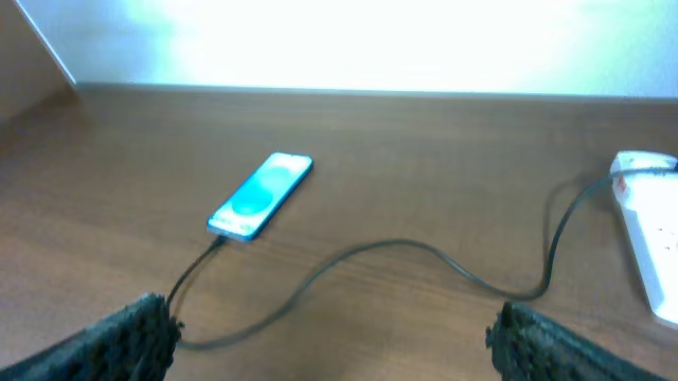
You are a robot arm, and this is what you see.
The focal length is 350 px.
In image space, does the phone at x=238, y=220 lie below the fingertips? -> no
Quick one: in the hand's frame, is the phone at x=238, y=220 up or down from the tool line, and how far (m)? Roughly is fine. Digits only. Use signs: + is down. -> 0.14
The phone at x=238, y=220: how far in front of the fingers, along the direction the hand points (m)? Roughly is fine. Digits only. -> 0.30
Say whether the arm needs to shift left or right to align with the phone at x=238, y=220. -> left
